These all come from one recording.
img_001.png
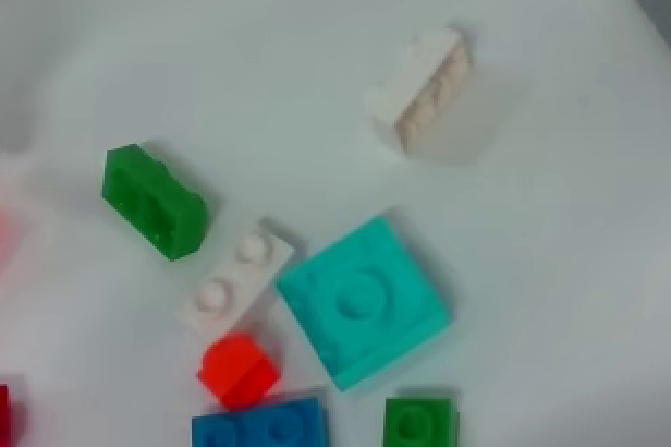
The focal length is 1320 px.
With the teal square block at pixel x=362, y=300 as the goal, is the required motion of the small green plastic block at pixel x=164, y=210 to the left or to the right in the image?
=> right
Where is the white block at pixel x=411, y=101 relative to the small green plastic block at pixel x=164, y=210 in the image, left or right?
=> right
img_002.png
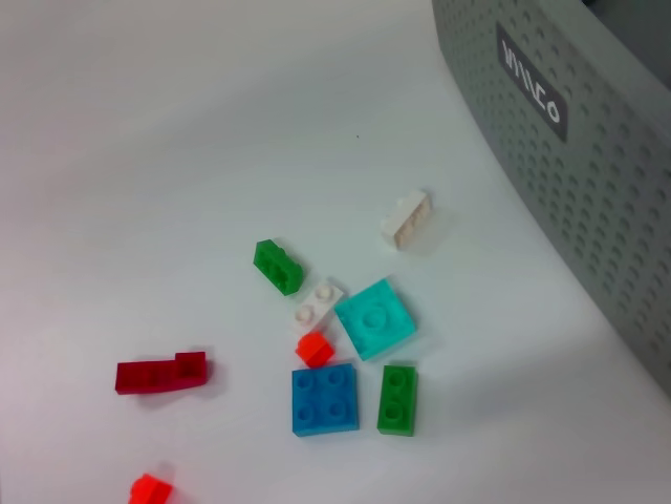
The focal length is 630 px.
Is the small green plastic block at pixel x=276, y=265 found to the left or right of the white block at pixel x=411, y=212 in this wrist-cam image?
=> left
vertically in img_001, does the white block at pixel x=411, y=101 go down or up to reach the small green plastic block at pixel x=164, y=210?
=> down
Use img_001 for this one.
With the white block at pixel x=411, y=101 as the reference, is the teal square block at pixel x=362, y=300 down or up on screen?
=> down
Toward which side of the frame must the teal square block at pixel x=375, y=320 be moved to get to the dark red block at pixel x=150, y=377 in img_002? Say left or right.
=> left
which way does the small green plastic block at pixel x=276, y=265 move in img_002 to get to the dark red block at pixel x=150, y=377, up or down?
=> down
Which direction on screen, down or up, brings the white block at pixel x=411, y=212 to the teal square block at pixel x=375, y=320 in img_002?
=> down
